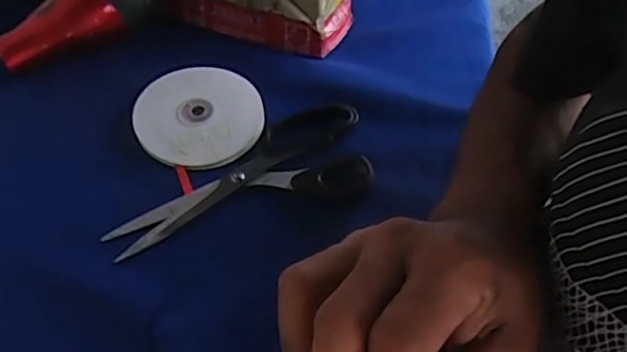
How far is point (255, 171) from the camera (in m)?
0.47
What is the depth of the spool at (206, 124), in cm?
51.7
